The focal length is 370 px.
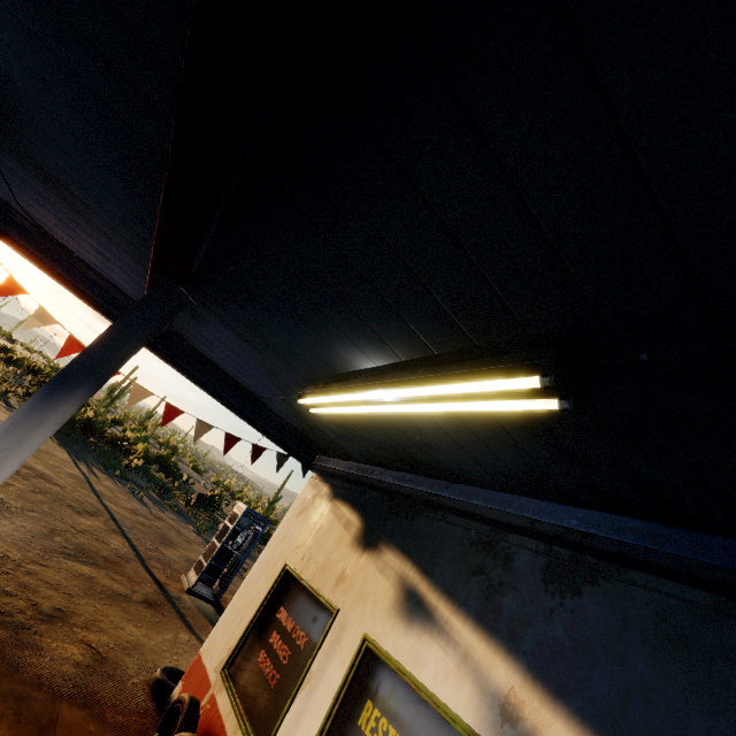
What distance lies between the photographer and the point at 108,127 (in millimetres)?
2242

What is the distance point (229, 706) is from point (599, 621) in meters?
4.61

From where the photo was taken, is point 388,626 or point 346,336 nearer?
point 346,336

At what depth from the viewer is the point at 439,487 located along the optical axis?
169 inches

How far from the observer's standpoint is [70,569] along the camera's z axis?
7.66 metres

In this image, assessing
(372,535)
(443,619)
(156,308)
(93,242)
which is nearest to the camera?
(156,308)

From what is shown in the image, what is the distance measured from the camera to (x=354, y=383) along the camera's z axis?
3.18 m

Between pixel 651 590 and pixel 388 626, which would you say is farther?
pixel 388 626

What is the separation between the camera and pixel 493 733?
2.61m

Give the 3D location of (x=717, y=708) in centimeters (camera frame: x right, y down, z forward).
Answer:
(191, 186, 201)

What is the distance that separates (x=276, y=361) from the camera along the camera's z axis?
13.4 ft

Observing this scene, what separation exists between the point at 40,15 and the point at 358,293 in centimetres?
205

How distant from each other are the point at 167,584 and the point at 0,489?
4.81 m

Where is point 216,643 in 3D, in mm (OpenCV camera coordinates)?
(-2336, 4254, 5684)

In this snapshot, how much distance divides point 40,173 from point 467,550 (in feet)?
17.6

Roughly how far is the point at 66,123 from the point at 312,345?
7.33 ft

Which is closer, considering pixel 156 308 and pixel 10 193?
pixel 156 308

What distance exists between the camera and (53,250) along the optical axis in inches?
207

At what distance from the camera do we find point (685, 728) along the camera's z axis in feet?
6.69

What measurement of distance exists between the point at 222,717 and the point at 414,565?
3198 mm

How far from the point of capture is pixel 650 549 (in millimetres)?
2480

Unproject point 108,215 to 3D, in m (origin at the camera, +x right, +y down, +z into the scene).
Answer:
(-2.32, -1.36, 3.29)

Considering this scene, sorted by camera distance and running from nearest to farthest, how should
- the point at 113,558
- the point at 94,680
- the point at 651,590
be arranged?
the point at 651,590 < the point at 94,680 < the point at 113,558
